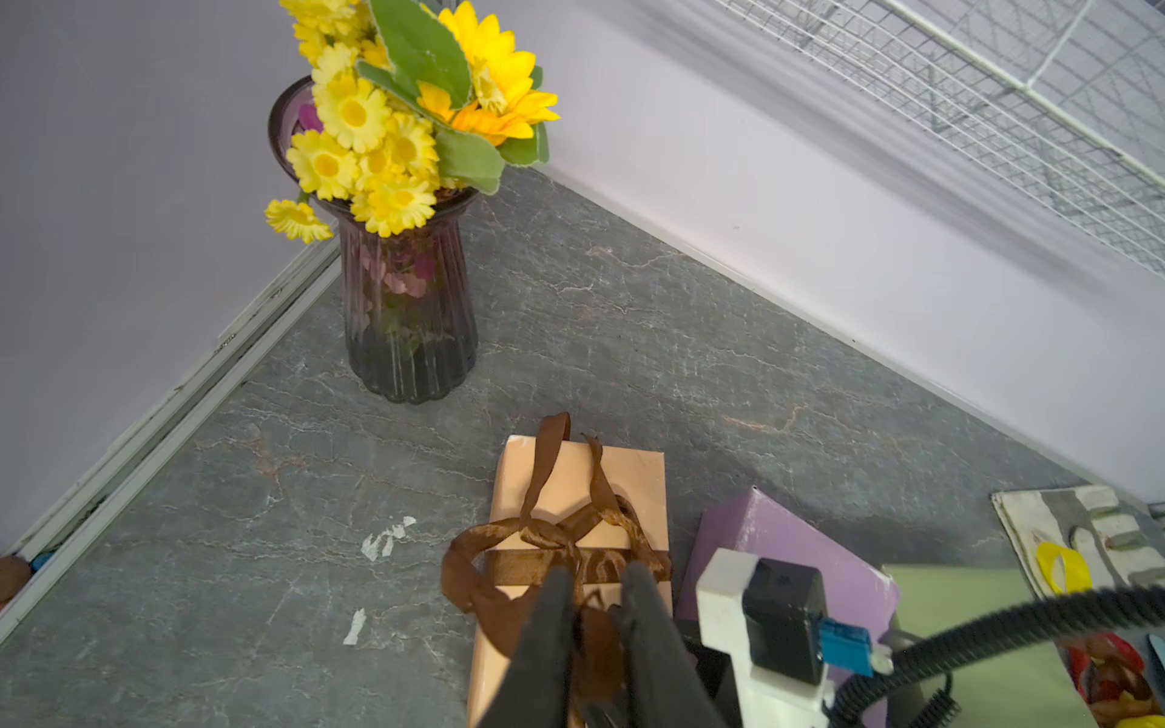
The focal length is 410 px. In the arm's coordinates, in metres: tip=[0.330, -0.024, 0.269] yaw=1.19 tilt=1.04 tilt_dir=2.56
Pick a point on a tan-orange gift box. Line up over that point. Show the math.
Tan-orange gift box: at (633, 468)
Going straight down, the gripper lands at: (487, 606)
Error right in the image ≈ 0.101 m
Error up in the image ≈ 0.089 m
Image right, in the arm's axes = (cos(yaw), sin(yaw)) = (cos(1.19), sin(1.19)) = (0.372, 0.928)
Image up, in the arm's axes = (-sin(yaw), cos(yaw)) = (-0.928, 0.372)
Move = error right · image right + error up · image up = 0.101 · (0.372, 0.928) + 0.089 · (-0.928, 0.372) = (-0.045, 0.127) m
Target = tip + move = (0.330, -0.024) + (-0.045, 0.127) = (0.285, 0.103) m
Length of the move = √((-0.045)² + 0.127²) = 0.135 m
Lined up before the move (within 0.02 m)? 0.135 ≥ 0.02, so no
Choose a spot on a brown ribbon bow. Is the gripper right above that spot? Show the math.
Brown ribbon bow: at (471, 589)
Going straight down, the gripper lands at: (487, 606)
Error right in the image ≈ -0.010 m
Error up in the image ≈ 0.009 m
Image right, in the arm's axes = (cos(yaw), sin(yaw)) = (cos(1.19), sin(1.19)) = (0.372, 0.928)
Image up, in the arm's axes = (-sin(yaw), cos(yaw)) = (-0.928, 0.372)
Move = error right · image right + error up · image up = -0.010 · (0.372, 0.928) + 0.009 · (-0.928, 0.372) = (-0.012, -0.006) m
Target = tip + move = (0.330, -0.024) + (-0.012, -0.006) = (0.318, -0.030) m
Length of the move = √((-0.012)² + (-0.006)²) = 0.013 m
Lined up (within 0.02 m)? 0.013 < 0.02, so yes
